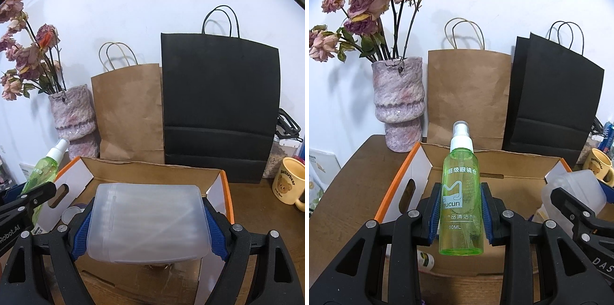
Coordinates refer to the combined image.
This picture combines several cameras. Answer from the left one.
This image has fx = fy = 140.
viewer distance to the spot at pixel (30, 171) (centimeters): 75.8
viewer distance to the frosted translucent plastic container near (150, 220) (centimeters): 8.6
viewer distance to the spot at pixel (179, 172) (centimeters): 26.7
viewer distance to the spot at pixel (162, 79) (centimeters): 25.1
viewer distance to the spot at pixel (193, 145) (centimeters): 29.5
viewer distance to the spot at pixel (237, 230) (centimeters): 6.5
